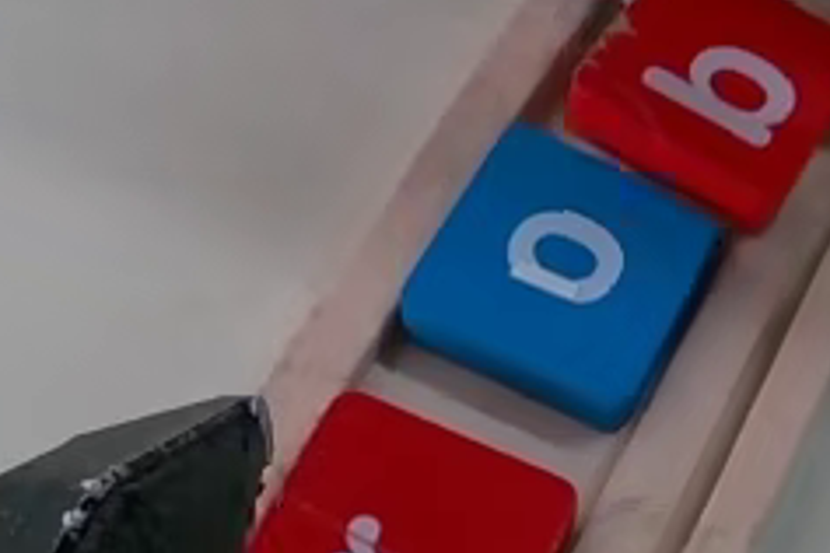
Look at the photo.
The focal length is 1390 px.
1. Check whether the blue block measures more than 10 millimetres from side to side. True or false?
True
